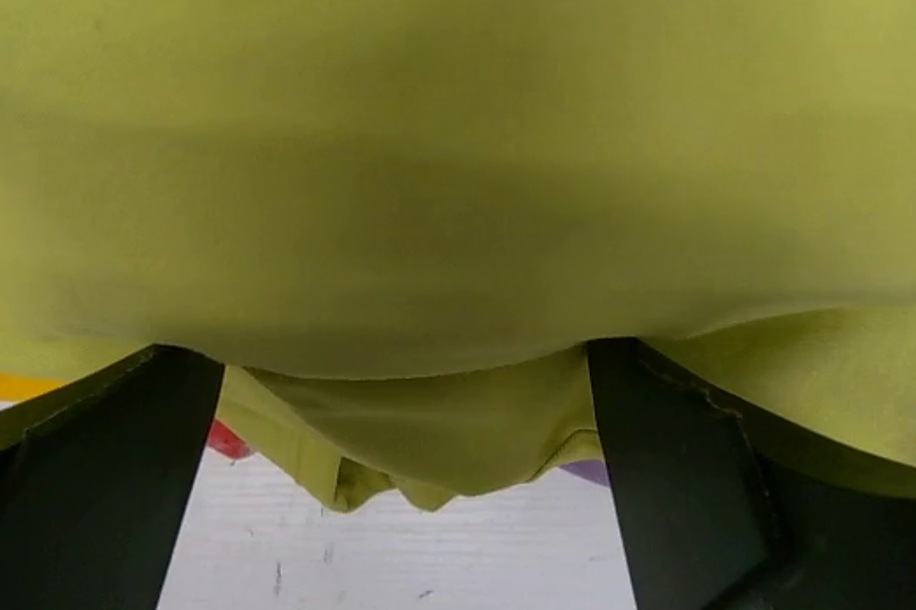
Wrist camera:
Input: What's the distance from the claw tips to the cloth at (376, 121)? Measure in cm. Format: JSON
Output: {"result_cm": 6.1}
